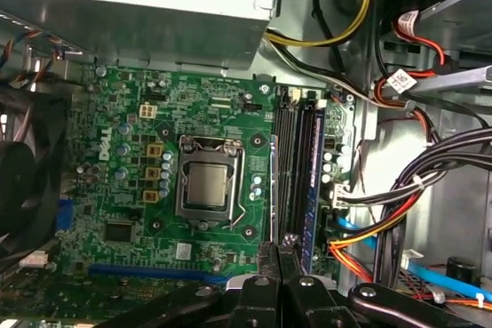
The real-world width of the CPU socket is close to 5.0 centimetres.
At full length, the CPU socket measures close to 7.0 centimetres.
